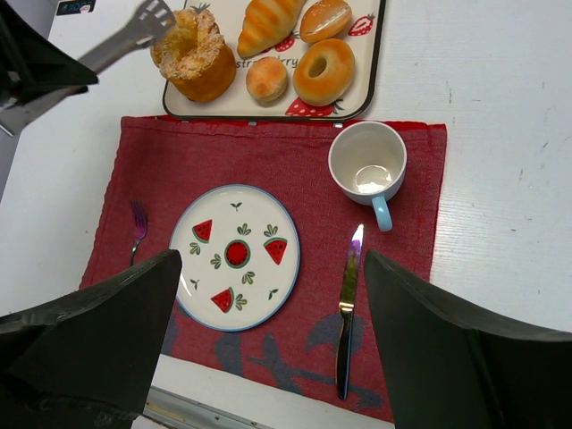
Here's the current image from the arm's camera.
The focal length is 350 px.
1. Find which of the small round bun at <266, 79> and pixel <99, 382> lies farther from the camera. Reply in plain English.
Between the small round bun at <266, 79> and pixel <99, 382>, the one lying at greater depth is the small round bun at <266, 79>.
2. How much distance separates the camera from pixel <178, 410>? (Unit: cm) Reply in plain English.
Along the camera's viewing axis, pixel <178, 410> is 50.1 centimeters out.
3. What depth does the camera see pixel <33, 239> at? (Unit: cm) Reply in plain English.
The distance from the camera to pixel <33, 239> comes out to 66.0 centimeters.
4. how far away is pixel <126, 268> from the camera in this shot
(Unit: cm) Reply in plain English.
The camera is separated from pixel <126, 268> by 56.5 centimeters.
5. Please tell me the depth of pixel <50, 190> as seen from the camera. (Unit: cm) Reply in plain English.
The depth of pixel <50, 190> is 66.9 centimeters.
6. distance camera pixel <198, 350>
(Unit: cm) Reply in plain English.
Pixel <198, 350> lies at roughly 49.8 centimeters from the camera.
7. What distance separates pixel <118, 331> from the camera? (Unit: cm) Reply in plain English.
Relative to the camera, pixel <118, 331> sits at a depth of 9.4 centimeters.
